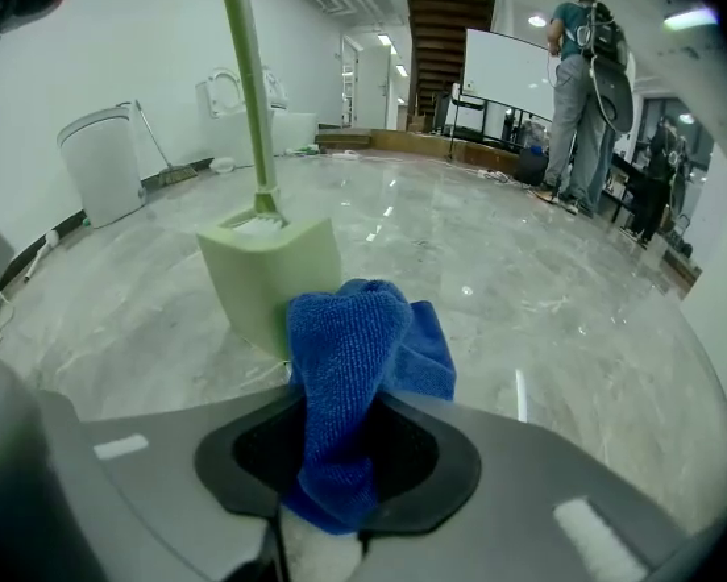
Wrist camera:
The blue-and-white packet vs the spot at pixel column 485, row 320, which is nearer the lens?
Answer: blue-and-white packet not visible
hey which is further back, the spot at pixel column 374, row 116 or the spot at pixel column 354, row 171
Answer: the spot at pixel column 374, row 116
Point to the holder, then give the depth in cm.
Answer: column 265, row 274, 11 cm
